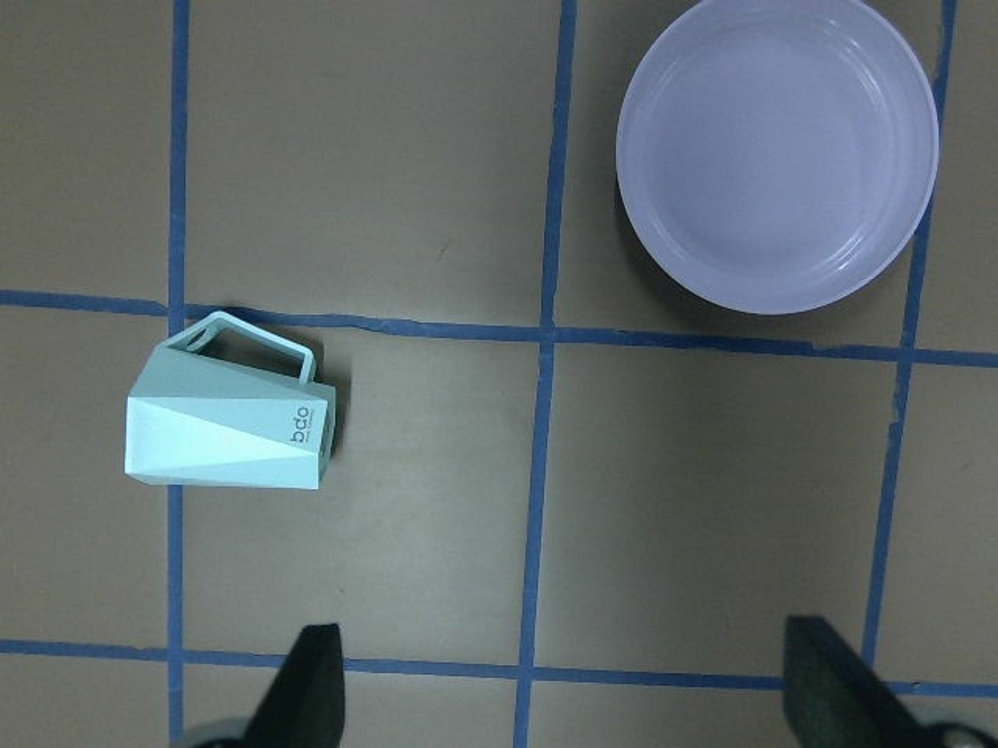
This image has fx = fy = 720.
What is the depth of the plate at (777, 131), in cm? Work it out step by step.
Real span ≈ 19.9 cm
Edges: (616, 157), (937, 157)
Apparent span = 937 − 616 = 321 px
Depth = focal length × real span / apparent span = 720 × 19.9 / 321 = 44.6 cm
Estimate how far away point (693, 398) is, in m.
0.489
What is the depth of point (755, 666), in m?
0.515
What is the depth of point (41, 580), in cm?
49.4
